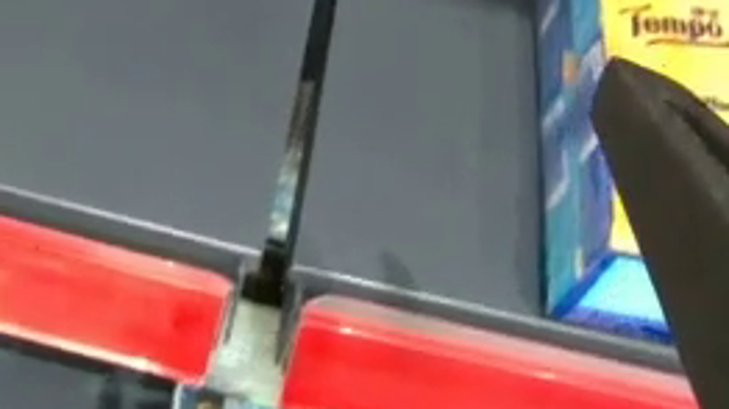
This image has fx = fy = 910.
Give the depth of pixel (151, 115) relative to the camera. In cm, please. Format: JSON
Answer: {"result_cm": 29.1}
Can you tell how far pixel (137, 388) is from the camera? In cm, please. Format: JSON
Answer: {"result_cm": 66.9}
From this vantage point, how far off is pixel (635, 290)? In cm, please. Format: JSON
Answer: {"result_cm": 26.7}
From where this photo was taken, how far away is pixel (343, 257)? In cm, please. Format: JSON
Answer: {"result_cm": 28.4}
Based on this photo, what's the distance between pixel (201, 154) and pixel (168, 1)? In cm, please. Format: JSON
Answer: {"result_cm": 6.5}
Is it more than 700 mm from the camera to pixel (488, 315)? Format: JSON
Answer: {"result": false}
